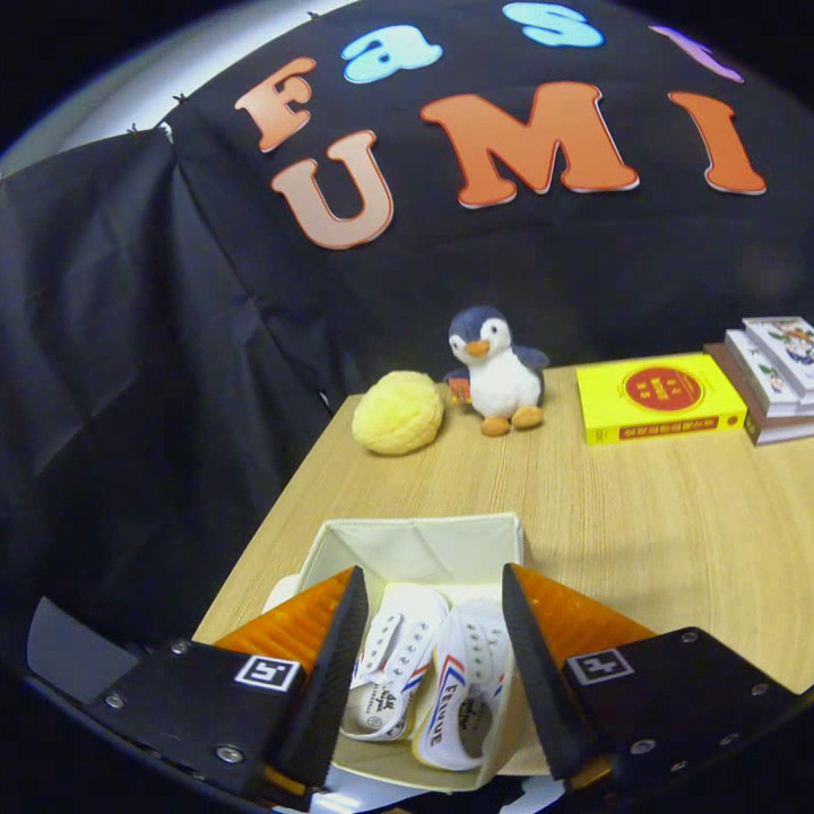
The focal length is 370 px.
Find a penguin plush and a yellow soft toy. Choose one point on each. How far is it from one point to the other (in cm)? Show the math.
Penguin plush: at (504, 365), depth ≈ 58.5 cm
Yellow soft toy: at (399, 408), depth ≈ 61.1 cm
Offset across the image ≈ 18.8 cm
Depth offset = 61.1 - 58.5 = 2.6 cm
Straight-line distance = sqrt(offset across the image^2 + depth offset^2) = sqrt(18.8^2 + 2.6^2) = 19.0 cm
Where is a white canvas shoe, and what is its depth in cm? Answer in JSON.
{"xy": [389, 670], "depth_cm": 27.3}
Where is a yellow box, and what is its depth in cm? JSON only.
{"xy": [656, 397], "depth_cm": 50.9}
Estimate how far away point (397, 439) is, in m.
0.62
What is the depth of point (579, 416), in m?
0.58
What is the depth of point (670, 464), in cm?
43.9
